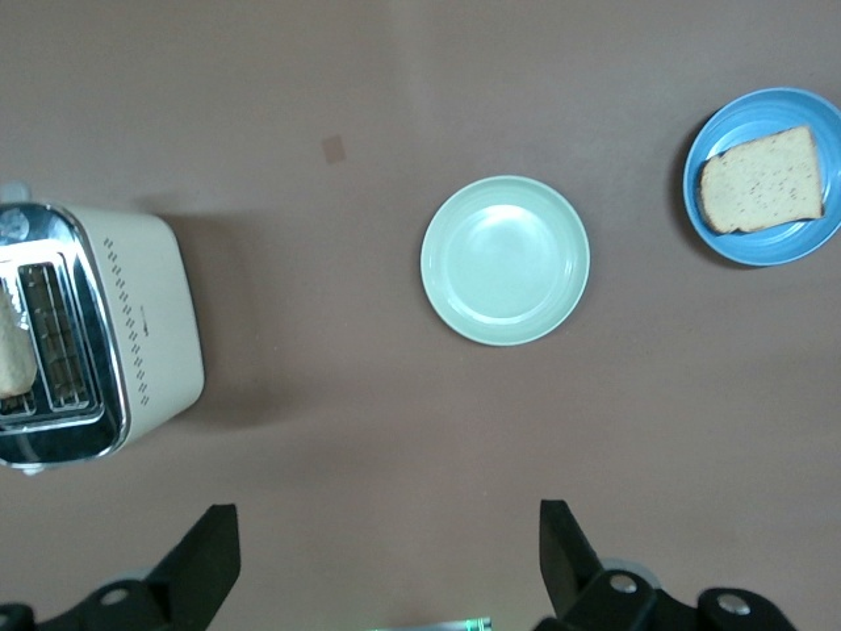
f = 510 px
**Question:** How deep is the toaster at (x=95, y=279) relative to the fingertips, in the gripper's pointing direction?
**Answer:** about 30.5 cm

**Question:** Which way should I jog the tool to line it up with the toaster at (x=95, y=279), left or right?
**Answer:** left

